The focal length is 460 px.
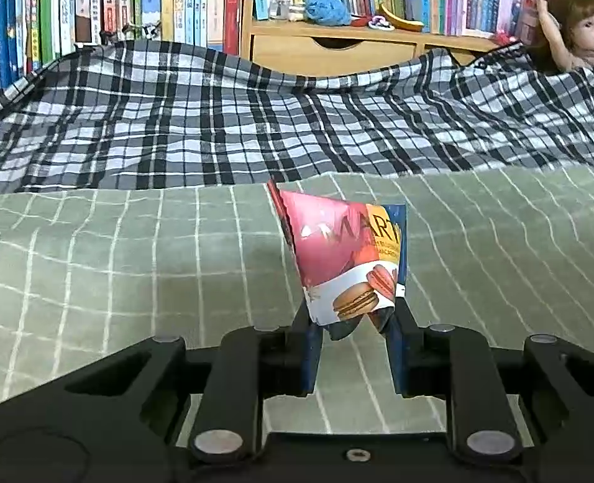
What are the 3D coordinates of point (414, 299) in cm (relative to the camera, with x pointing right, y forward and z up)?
(7.7, 30.5, -3.9)

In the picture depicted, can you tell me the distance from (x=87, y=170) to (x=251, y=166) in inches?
6.26

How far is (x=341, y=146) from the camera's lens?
47.4 cm

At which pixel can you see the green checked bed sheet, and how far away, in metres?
[50, 252], 0.294 metres

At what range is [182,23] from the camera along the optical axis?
22.27 inches

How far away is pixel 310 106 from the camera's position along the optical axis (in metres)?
0.538

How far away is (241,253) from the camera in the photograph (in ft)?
1.068

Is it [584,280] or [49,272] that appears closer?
[49,272]

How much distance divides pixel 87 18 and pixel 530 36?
0.647 m

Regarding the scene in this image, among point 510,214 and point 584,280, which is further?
point 510,214

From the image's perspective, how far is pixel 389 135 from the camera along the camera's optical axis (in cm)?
48.8

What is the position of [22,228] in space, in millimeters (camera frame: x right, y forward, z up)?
(-210, 310, 5)

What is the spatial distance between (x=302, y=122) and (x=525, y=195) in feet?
0.828

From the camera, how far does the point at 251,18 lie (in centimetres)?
55.2

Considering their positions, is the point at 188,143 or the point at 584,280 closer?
the point at 584,280

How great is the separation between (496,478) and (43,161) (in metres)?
0.459

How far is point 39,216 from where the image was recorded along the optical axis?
335 millimetres

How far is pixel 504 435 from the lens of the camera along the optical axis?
6.0 cm

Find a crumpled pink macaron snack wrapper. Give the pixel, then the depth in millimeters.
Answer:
(351, 255), 138 millimeters
